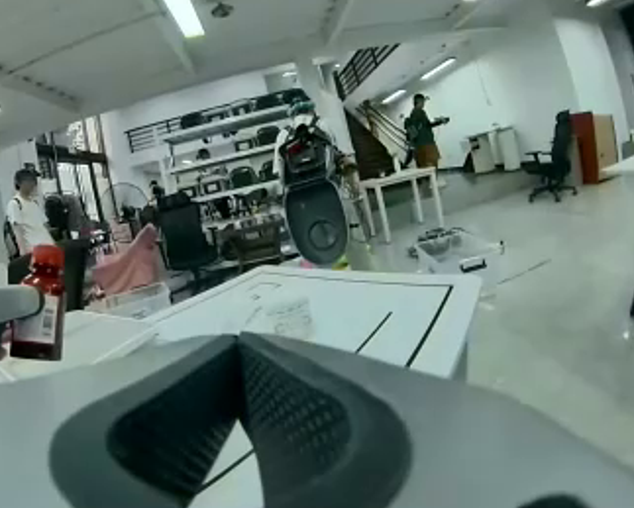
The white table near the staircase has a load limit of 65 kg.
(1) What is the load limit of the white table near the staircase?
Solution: 65 kg
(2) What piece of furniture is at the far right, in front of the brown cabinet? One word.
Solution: Chair
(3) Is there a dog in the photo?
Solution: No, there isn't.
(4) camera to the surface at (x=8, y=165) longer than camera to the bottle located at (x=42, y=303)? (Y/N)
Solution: Y.
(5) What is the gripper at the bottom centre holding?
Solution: Nothing
